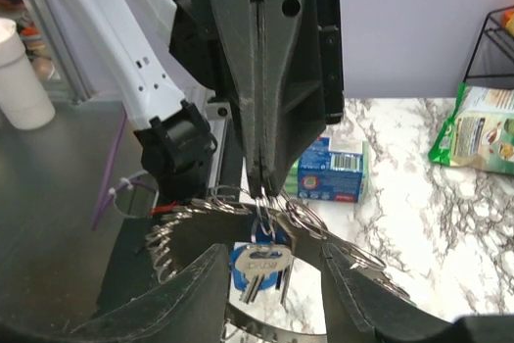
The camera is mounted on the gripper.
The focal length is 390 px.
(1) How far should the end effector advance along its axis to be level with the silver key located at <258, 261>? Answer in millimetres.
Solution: 8 mm
